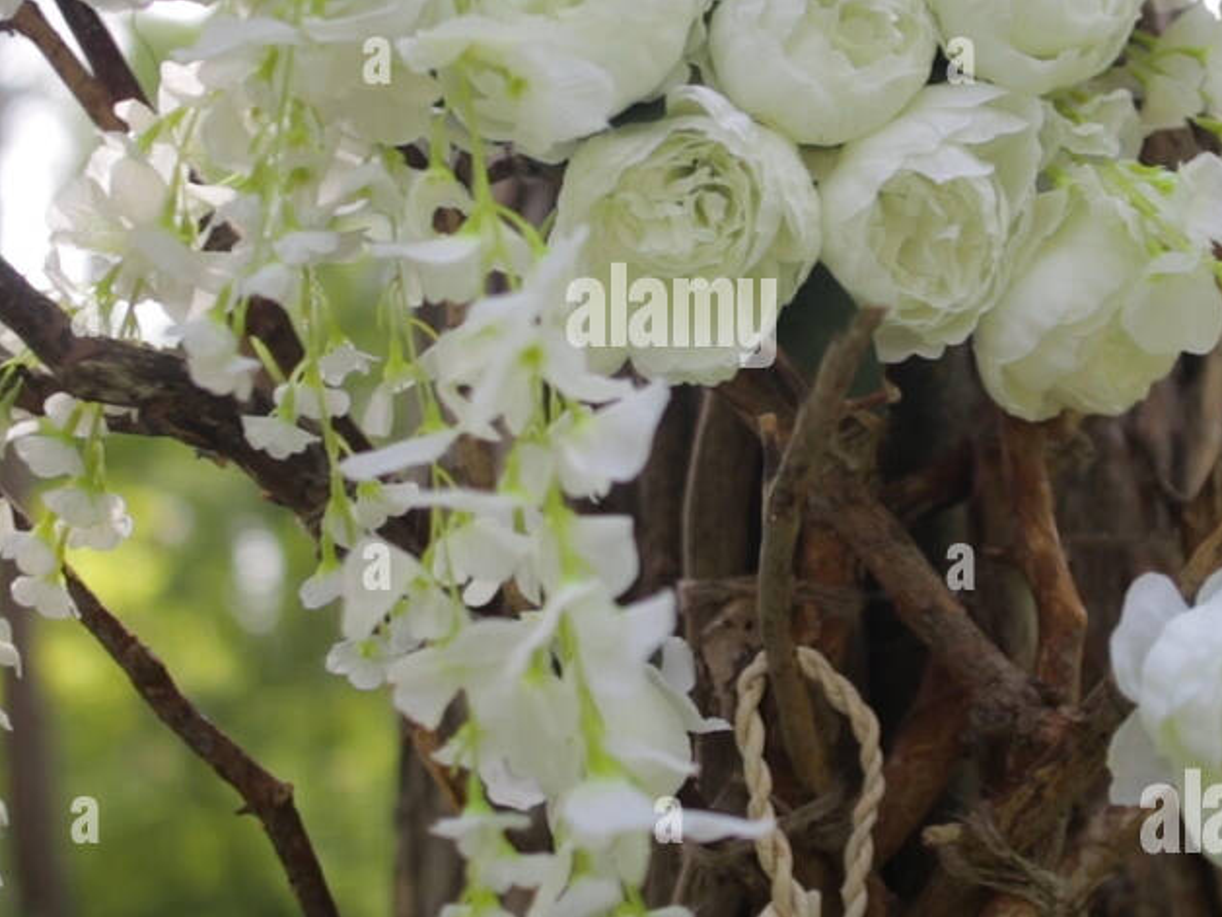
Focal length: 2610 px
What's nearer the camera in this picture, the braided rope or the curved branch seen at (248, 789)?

the braided rope

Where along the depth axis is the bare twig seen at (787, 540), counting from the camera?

70.5 cm

